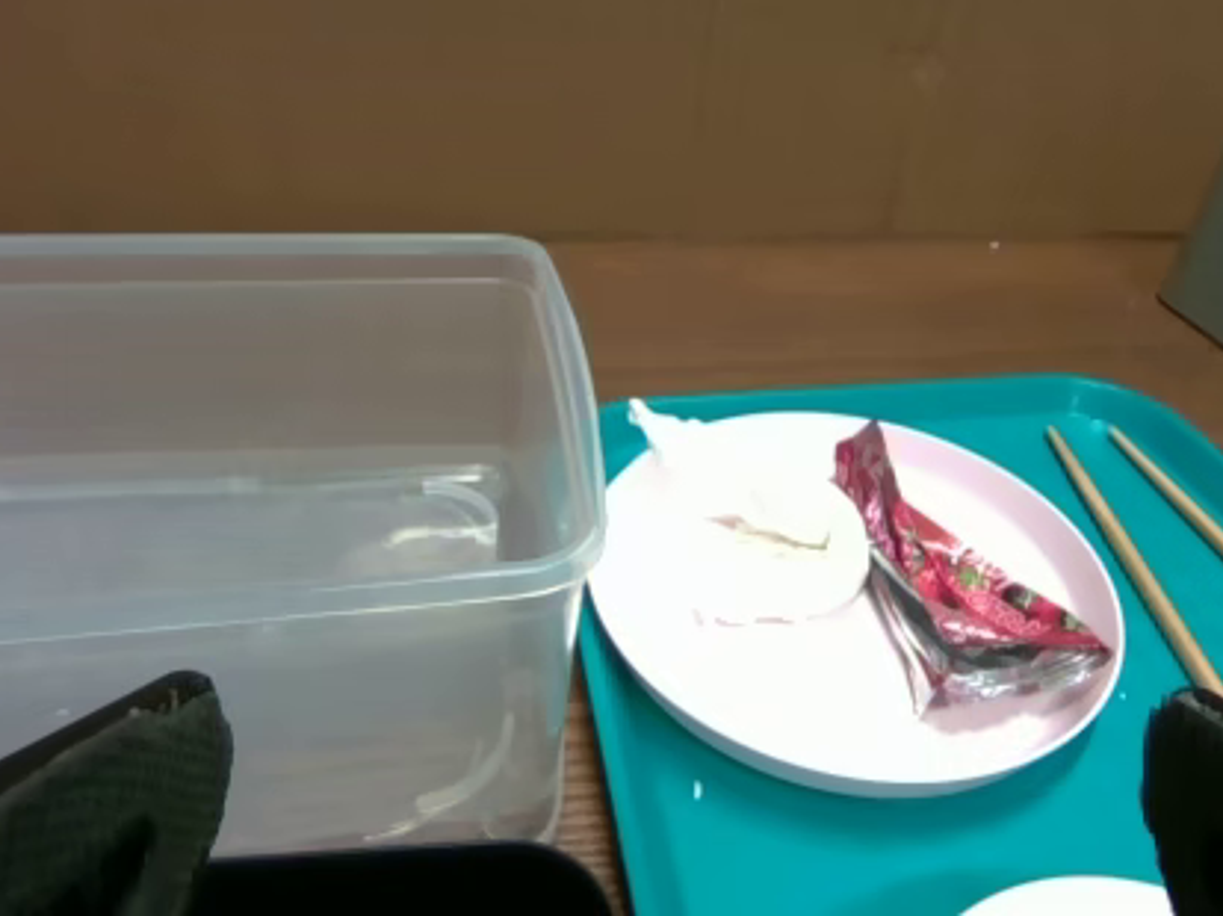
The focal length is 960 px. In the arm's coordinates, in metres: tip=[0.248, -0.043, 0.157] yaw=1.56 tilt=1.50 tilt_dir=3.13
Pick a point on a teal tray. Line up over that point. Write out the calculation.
Teal tray: at (742, 843)
Going straight down, the gripper lands: below the image
Error right in the image ≈ 0.031 m
Error up in the image ≈ 0.099 m
Image right, in the arm's axes = (cos(yaw), sin(yaw)) = (cos(1.56), sin(1.56)) = (0.011, 1.000)
Image up, in the arm's axes = (-sin(yaw), cos(yaw)) = (-1.000, 0.011)
Move = error right × image right + error up × image up = 0.031 × (0.011, 1.000) + 0.099 × (-1.000, 0.011) = (-0.099, 0.032) m
Goal = tip + move = (0.248, -0.043) + (-0.099, 0.032) = (0.149, -0.011) m
Length of the move = √((-0.099)² + 0.032²) = 0.104 m
Lined up already (within 0.02 m)? 0.104 ≥ 0.02, so no
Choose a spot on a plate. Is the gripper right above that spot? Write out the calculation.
Plate: at (784, 692)
Going straight down, the gripper lands: below the image
Error right in the image ≈ 0.045 m
Error up in the image ≈ 0.149 m
Image right, in the arm's axes = (cos(yaw), sin(yaw)) = (cos(1.56), sin(1.56)) = (0.011, 1.000)
Image up, in the arm's axes = (-sin(yaw), cos(yaw)) = (-1.000, 0.011)
Move = error right × image right + error up × image up = 0.045 × (0.011, 1.000) + 0.149 × (-1.000, 0.011) = (-0.149, 0.047) m
Goal = tip + move = (0.248, -0.043) + (-0.149, 0.047) = (0.099, 0.004) m
Length of the move = √((-0.149)² + 0.047²) = 0.156 m
Lined up (within 0.02 m)? 0.156 ≥ 0.02, so no
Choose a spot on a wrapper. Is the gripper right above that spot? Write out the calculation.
Wrapper: at (988, 639)
Going straight down, the gripper lands: below the image
Error right in the image ≈ 0.108 m
Error up in the image ≈ 0.157 m
Image right, in the arm's axes = (cos(yaw), sin(yaw)) = (cos(1.56), sin(1.56)) = (0.011, 1.000)
Image up, in the arm's axes = (-sin(yaw), cos(yaw)) = (-1.000, 0.011)
Move = error right × image right + error up × image up = 0.108 × (0.011, 1.000) + 0.157 × (-1.000, 0.011) = (-0.156, 0.110) m
Goal = tip + move = (0.248, -0.043) + (-0.156, 0.110) = (0.092, 0.067) m
Length of the move = √((-0.156)² + 0.110²) = 0.191 m
Lined up (within 0.02 m)? 0.191 ≥ 0.02, so no
